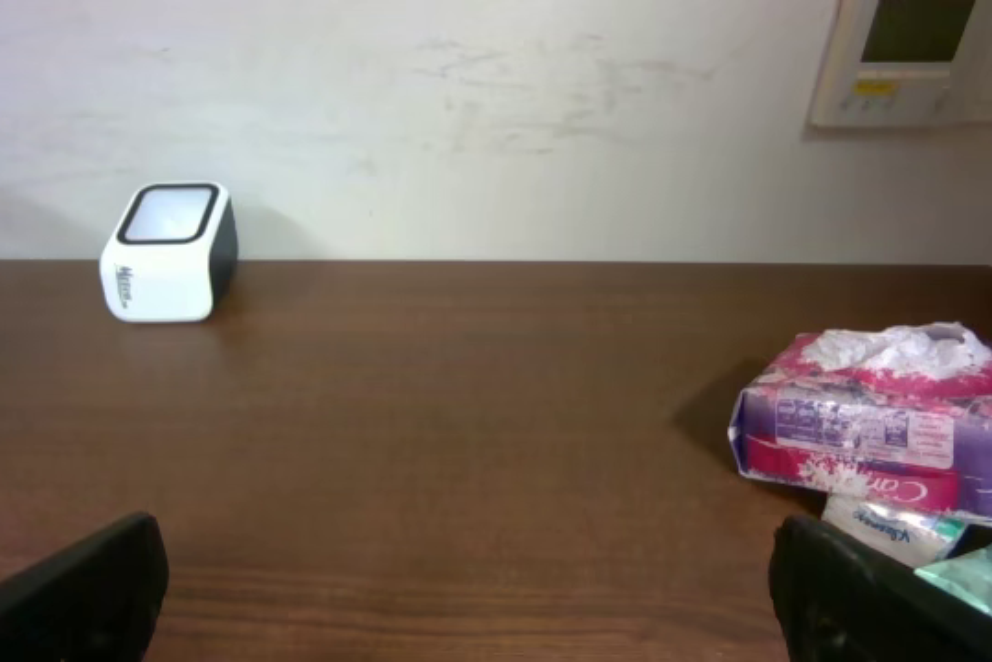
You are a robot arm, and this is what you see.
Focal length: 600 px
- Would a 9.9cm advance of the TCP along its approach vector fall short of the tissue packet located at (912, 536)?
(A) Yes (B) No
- A
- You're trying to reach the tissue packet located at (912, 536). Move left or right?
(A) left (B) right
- B
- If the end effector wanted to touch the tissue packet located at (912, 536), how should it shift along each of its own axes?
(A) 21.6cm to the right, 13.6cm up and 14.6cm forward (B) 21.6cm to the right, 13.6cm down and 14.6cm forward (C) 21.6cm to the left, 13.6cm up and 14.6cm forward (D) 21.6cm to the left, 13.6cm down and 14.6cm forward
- B
